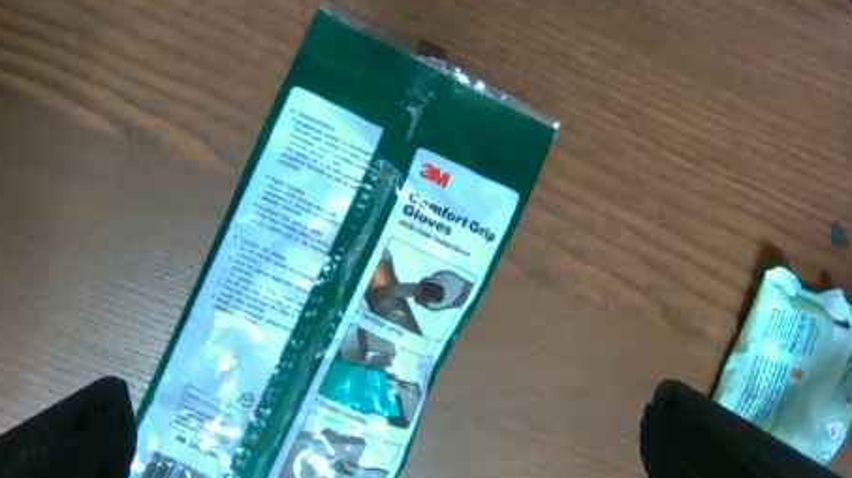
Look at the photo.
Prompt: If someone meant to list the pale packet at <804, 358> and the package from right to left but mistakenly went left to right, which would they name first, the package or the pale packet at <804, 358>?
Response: the package

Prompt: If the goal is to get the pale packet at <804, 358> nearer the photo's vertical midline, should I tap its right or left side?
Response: right

